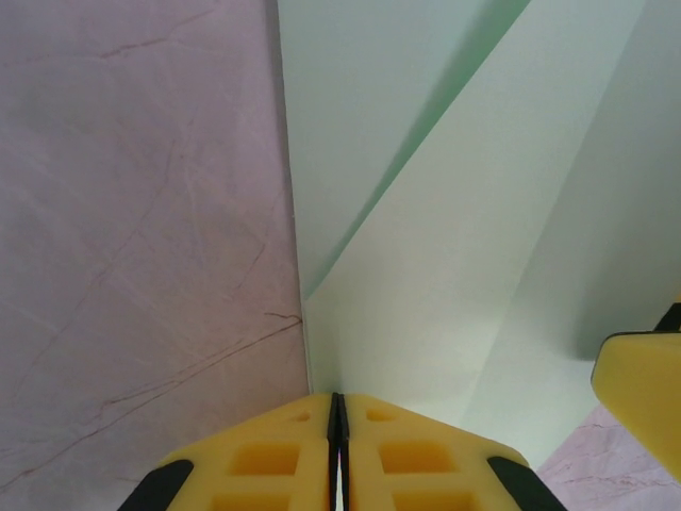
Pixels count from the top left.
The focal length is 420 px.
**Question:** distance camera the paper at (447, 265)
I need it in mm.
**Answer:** 91

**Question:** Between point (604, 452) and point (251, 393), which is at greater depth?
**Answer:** point (604, 452)

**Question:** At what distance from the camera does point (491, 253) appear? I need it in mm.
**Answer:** 95

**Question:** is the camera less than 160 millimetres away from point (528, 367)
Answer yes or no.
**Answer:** yes

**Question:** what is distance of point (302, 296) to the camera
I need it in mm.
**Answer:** 82

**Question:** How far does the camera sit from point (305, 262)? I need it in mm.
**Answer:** 80

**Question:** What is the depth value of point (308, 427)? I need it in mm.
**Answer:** 72

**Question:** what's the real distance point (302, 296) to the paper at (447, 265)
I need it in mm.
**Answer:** 33

